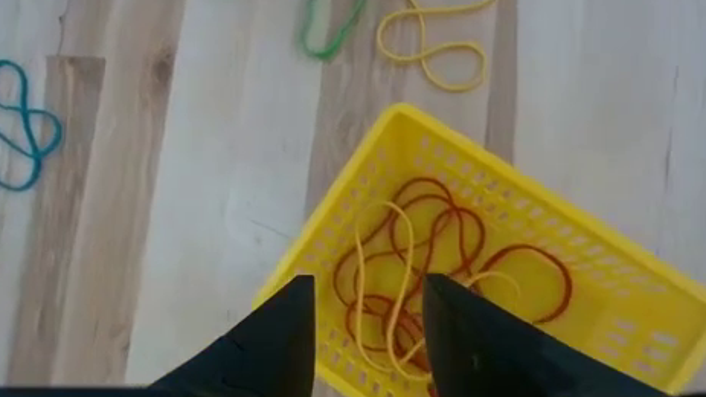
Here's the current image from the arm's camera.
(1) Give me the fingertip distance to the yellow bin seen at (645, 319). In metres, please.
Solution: Approximately 0.17 m.
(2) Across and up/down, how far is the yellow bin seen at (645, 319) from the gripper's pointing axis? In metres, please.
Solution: Right 0.13 m, down 0.06 m.
